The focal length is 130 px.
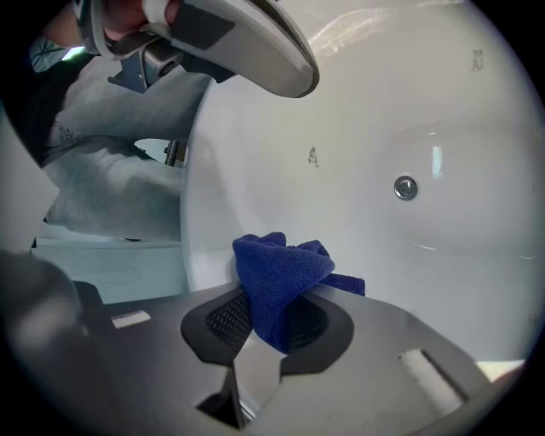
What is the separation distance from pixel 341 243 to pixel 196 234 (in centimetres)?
25.4

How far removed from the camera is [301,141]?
0.665 ft

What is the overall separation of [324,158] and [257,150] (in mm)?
134

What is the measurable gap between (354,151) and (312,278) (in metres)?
0.307

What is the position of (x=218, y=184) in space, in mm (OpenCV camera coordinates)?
(-68, -39, 150)

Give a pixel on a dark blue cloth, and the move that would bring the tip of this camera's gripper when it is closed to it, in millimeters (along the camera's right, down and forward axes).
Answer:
[281,271], offset (12, -18, -28)

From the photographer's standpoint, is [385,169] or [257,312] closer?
[257,312]

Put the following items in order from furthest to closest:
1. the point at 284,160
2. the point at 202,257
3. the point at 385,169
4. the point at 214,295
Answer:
the point at 385,169
the point at 284,160
the point at 202,257
the point at 214,295

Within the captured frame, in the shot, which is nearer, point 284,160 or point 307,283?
point 307,283

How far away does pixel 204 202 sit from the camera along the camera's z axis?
0.143 metres

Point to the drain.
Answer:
(406,186)

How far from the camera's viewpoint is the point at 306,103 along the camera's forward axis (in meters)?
0.194

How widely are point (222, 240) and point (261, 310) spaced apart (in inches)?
3.90

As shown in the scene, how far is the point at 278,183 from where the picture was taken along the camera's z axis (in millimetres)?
189

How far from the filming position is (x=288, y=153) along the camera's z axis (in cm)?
19.5

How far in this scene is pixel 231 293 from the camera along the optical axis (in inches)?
2.99

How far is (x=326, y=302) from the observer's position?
0.059 m

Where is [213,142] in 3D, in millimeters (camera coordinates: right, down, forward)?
(-77, -95, 145)

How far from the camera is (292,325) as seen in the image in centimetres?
7.6
